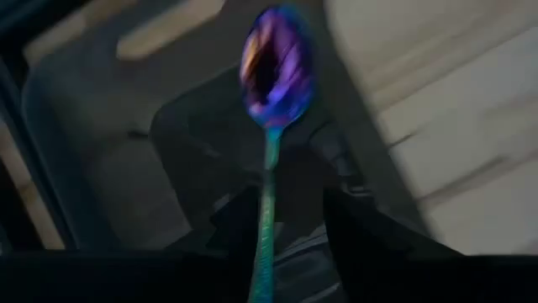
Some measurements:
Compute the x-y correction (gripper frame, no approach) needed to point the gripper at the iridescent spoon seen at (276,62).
Left by 7 millimeters, up by 52 millimeters
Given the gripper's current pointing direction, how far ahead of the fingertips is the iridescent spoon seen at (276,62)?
56 millimeters
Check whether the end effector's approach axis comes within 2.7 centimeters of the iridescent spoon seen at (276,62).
No
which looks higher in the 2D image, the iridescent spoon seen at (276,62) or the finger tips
The iridescent spoon seen at (276,62)
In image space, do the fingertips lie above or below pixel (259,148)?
Below
